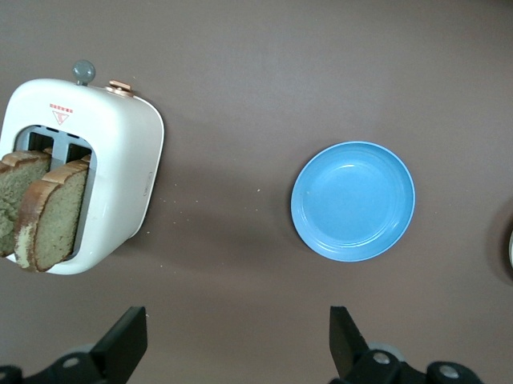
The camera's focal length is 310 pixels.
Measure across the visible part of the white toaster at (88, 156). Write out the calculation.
Physical span ≈ 22.0 cm
Edges: (56, 79), (124, 241)
Apparent span = √((124 − 56)² + (241 − 79)²) = 176 px
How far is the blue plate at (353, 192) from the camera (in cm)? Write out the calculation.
Physical span ≈ 20.0 cm
Edges: (291, 201), (414, 201)
Apparent span = 414 − 291 = 123 px
Depth = focal length × physical span ÷ apparent span = 310 × 20.0 ÷ 123 = 50.4 cm
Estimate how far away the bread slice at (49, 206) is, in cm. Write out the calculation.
Physical span ≈ 10.4 cm
Edges: (38, 271), (57, 168)
Apparent span = √((57 − 38)² + (271 − 168)²) = 105 px
Depth = focal length × physical span ÷ apparent span = 310 × 10.4 ÷ 105 = 30.7 cm
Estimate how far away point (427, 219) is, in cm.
53.2
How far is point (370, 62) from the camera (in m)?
0.475
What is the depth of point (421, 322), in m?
0.575
